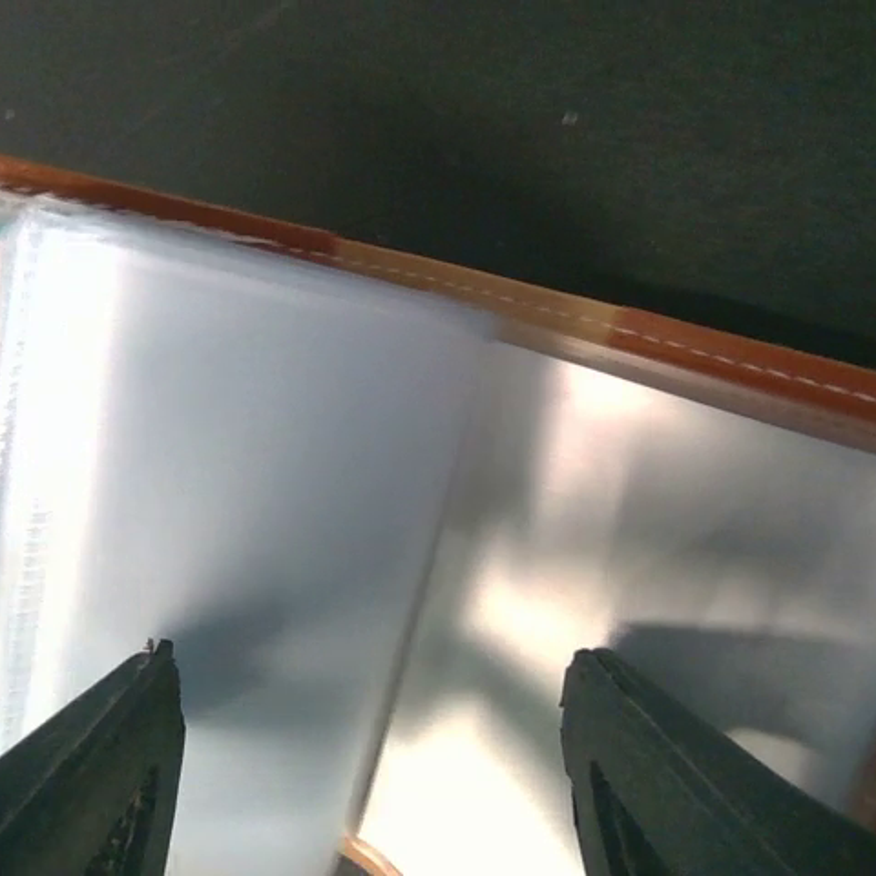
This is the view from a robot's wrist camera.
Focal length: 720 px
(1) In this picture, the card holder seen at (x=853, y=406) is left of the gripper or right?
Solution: right
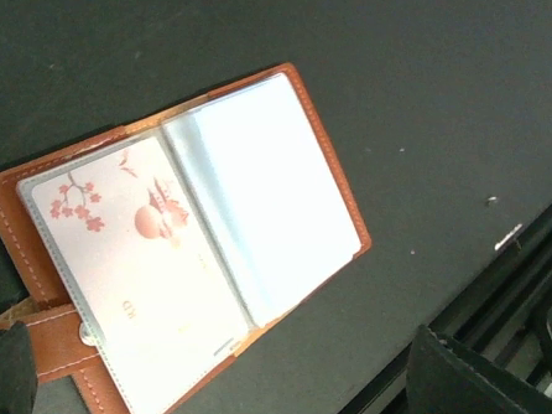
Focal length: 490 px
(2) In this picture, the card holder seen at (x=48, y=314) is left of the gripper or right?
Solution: left
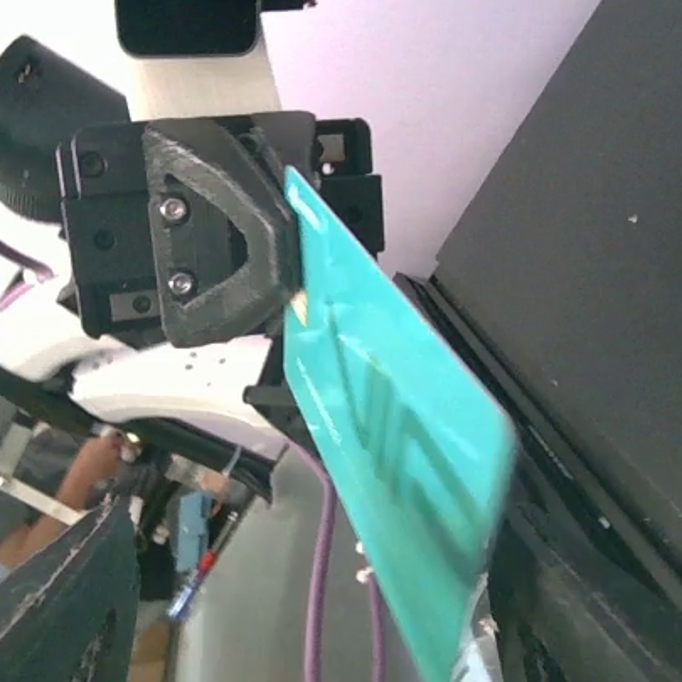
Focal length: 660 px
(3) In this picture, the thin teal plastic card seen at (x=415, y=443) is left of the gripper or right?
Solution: right
